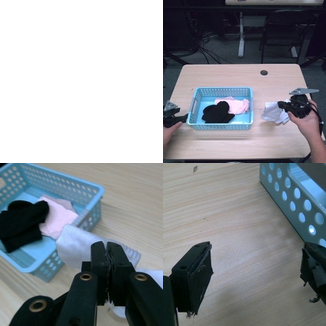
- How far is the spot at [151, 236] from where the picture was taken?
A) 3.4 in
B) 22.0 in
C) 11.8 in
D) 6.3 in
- C
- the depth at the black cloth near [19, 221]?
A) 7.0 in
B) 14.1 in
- B
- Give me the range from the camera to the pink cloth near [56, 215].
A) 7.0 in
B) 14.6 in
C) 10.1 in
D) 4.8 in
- B
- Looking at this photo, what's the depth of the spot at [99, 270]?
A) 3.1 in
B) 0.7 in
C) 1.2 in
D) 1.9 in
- A
